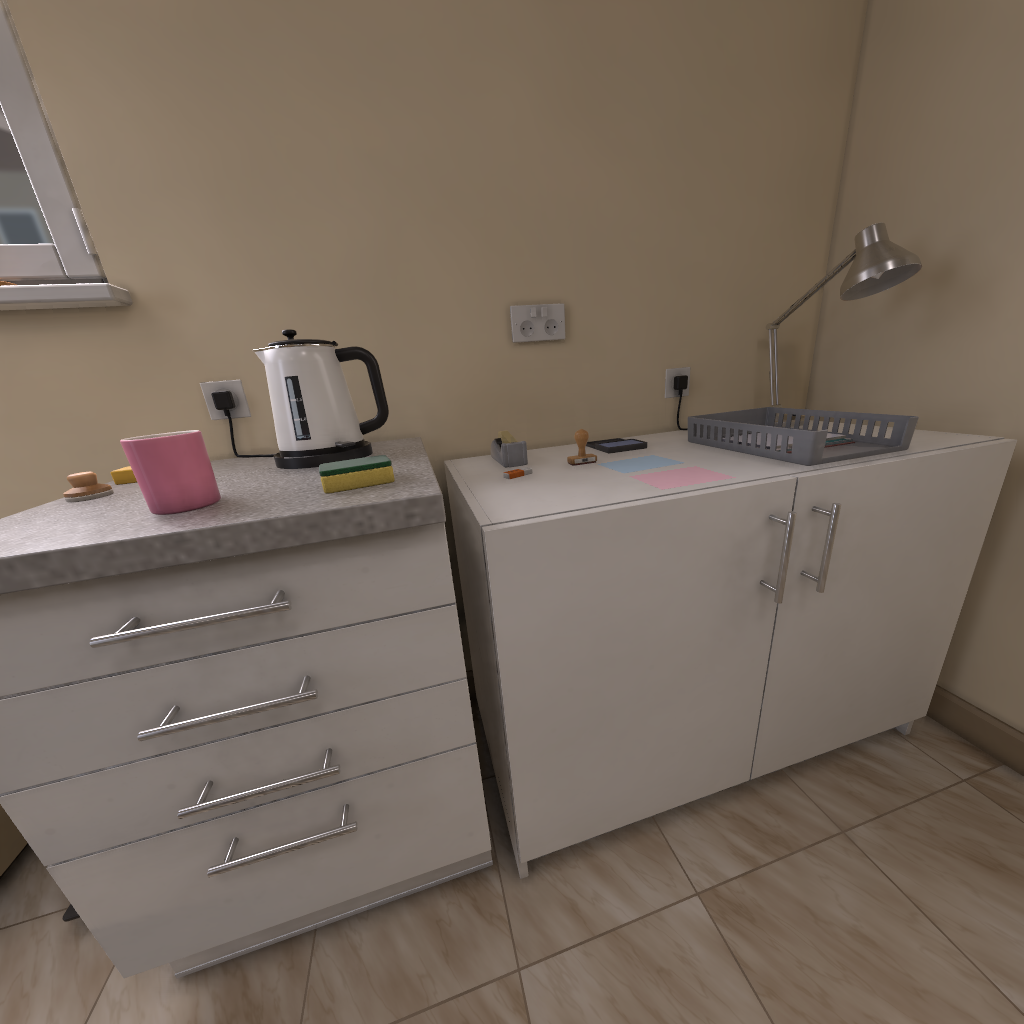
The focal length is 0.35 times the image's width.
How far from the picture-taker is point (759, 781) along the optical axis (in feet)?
3.248

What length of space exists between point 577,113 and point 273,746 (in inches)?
55.19

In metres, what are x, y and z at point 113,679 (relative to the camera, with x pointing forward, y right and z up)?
(0.493, -0.493, -0.207)

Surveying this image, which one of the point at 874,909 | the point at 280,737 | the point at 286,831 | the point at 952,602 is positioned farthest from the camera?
the point at 952,602

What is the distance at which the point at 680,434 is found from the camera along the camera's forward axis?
1155mm

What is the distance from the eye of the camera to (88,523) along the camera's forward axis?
0.497m

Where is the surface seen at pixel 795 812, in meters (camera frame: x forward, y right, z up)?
(0.917, 0.652, -0.692)

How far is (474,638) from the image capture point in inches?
39.83

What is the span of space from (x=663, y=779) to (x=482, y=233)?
4.214 ft

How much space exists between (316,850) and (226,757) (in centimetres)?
24.1

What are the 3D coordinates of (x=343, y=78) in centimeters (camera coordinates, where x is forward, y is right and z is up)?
(80.3, -34.0, 87.4)

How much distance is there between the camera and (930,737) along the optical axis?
1.063 metres

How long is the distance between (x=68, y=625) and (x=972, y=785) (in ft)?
5.742

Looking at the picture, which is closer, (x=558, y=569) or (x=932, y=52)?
(x=558, y=569)

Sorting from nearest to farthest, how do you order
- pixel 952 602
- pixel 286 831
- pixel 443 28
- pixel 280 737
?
pixel 280 737, pixel 286 831, pixel 443 28, pixel 952 602

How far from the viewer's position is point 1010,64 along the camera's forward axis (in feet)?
2.663

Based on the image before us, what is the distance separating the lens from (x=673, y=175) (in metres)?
1.018

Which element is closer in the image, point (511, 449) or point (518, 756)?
point (518, 756)

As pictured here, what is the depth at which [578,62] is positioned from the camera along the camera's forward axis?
89.6cm

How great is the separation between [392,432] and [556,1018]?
1.166 metres

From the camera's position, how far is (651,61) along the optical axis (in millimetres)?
932

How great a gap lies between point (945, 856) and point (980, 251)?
4.274ft
